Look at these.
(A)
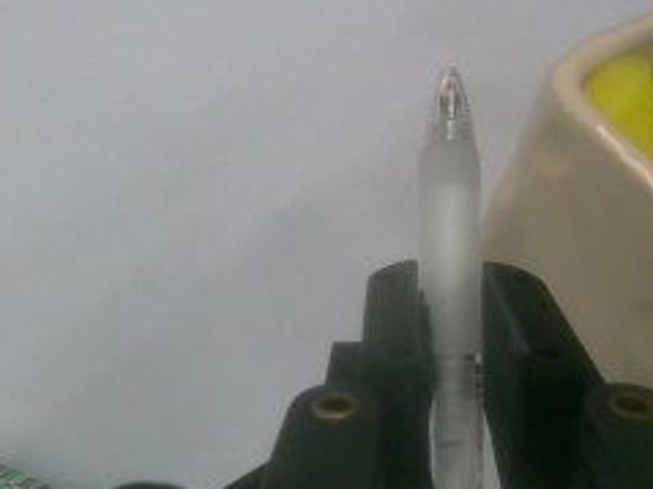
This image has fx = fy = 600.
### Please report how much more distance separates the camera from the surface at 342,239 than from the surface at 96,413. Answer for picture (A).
Approximately 0.045 m.

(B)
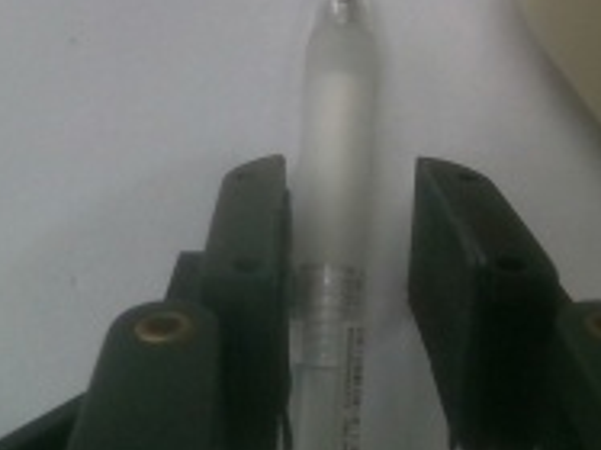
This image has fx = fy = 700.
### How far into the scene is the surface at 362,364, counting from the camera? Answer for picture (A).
Approximately 0.076 m.

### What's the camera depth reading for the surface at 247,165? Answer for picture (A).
Approximately 0.253 m.

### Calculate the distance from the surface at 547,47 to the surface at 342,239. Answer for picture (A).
Approximately 0.180 m.

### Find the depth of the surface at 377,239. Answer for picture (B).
Approximately 0.113 m.

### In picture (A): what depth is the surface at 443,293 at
Approximately 0.088 m.

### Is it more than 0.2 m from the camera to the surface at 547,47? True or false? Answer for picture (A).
True.

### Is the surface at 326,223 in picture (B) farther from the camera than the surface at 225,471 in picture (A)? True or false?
False.

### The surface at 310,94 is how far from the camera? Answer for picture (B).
Approximately 0.115 m.

